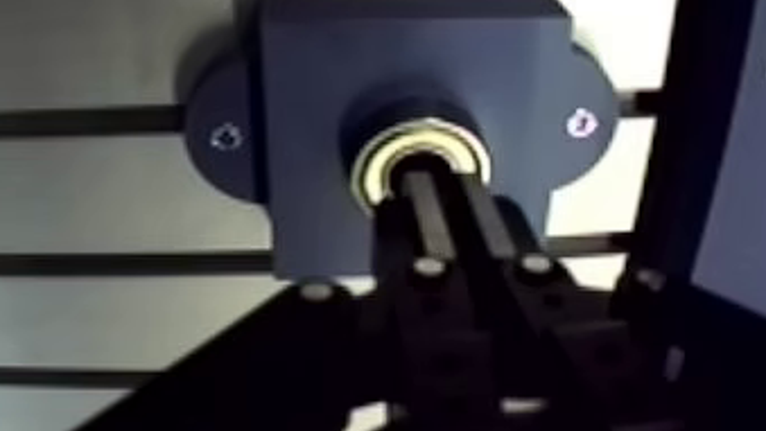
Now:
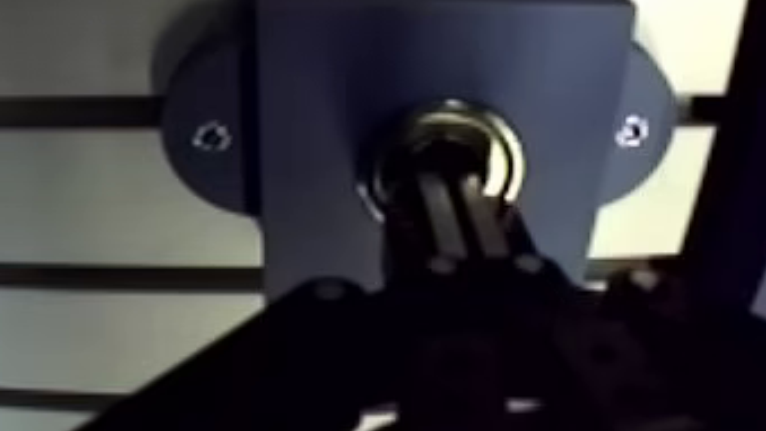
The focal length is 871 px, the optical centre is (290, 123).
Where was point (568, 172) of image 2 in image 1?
[526, 162]
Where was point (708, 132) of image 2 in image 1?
[650, 122]
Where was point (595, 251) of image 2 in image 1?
[552, 230]
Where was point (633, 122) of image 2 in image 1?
[582, 116]
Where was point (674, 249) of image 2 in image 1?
[628, 226]
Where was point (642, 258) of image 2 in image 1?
[602, 236]
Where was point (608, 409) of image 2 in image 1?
on the gripper
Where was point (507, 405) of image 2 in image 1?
on the gripper
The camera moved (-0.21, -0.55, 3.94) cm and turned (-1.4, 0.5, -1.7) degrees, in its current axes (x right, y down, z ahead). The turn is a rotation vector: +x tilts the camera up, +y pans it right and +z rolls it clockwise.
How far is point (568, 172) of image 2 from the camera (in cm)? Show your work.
Same point in image 1: (526, 162)
Lens distortion: too large to triangulate
Estimated depth ≈ 17.8 cm
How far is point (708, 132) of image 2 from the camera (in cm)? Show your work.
Same point in image 1: (650, 122)
Lens distortion: too large to triangulate
Estimated depth ≈ 20.1 cm
